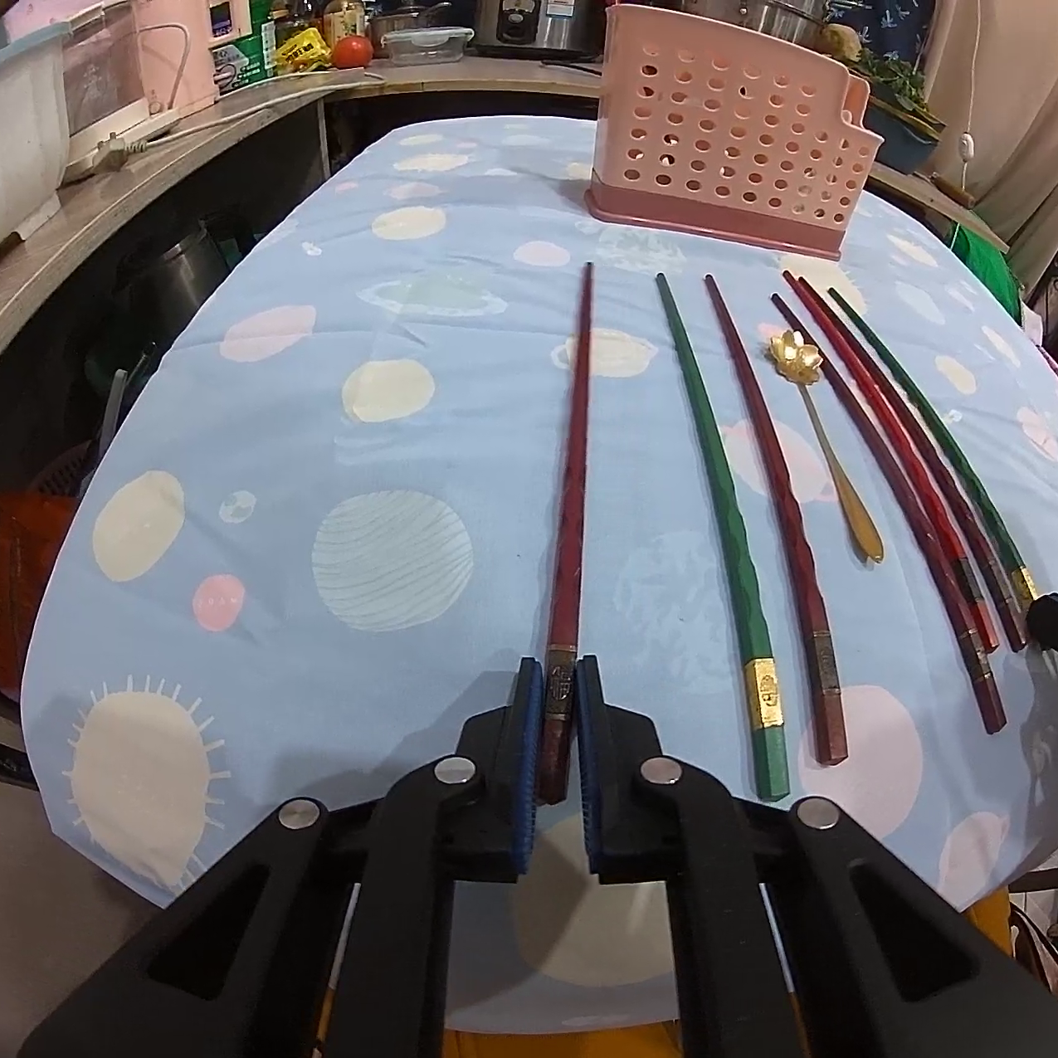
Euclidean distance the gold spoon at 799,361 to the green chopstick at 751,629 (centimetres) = 13.4
